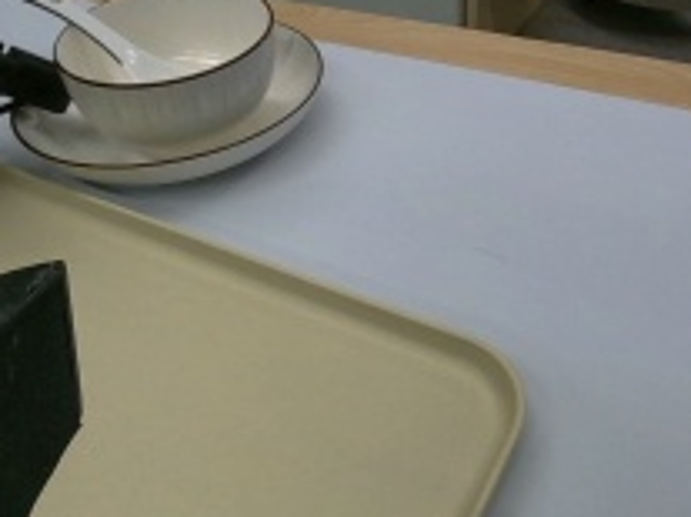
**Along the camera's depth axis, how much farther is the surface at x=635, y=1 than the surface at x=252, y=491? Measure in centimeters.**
approximately 146.6 centimeters

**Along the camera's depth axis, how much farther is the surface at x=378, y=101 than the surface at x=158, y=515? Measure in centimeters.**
approximately 19.5 centimeters

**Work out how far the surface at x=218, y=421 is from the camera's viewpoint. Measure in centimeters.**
approximately 26.7 centimeters

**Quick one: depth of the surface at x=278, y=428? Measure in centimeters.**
approximately 26.4 centimeters

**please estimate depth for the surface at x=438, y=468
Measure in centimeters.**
approximately 24.7 centimeters

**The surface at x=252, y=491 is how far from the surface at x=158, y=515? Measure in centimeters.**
approximately 3.2 centimeters

